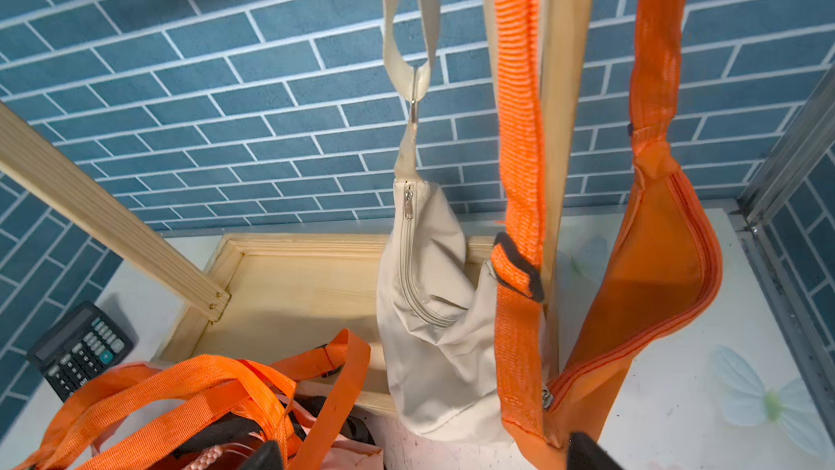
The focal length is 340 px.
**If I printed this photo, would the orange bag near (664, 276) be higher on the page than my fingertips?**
yes

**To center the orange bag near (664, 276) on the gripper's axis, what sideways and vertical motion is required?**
0.21 m to the right / 0.06 m down

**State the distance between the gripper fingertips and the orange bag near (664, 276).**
~0.30 m

